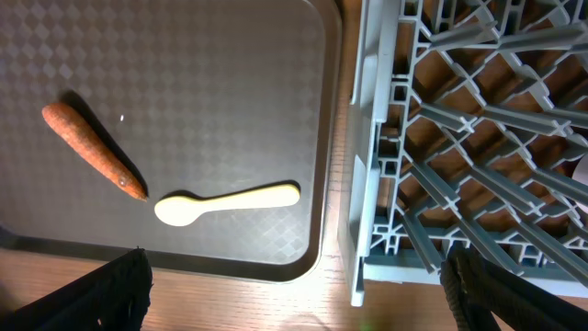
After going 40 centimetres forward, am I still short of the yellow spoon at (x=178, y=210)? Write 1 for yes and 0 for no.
0
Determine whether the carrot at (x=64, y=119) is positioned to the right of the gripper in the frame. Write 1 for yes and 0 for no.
0
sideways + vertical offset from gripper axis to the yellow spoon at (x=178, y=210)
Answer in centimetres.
Move 12.2 centimetres left and 10.6 centimetres down.
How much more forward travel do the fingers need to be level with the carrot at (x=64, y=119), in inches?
Around 7.9 inches forward.
